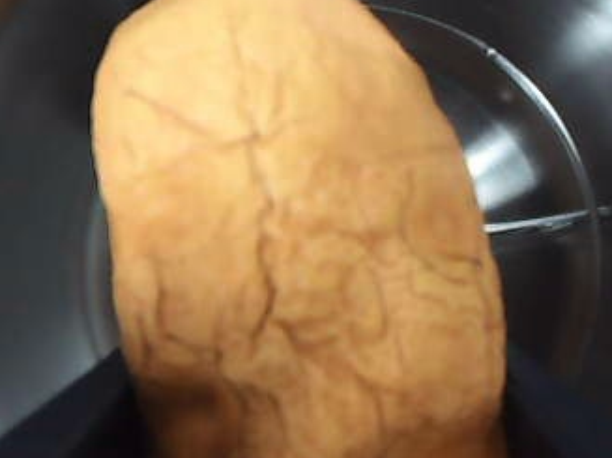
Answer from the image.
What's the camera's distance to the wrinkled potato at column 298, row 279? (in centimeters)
9.5 centimeters, roughly.

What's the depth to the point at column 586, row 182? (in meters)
I'd say 0.179 meters.

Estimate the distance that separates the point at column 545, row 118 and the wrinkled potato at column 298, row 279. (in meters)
Approximately 0.102 meters.

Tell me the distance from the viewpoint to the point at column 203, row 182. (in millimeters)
About 98 millimeters from the camera.

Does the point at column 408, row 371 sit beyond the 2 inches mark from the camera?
Yes

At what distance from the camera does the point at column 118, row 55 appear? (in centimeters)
Close to 10.6 centimeters.

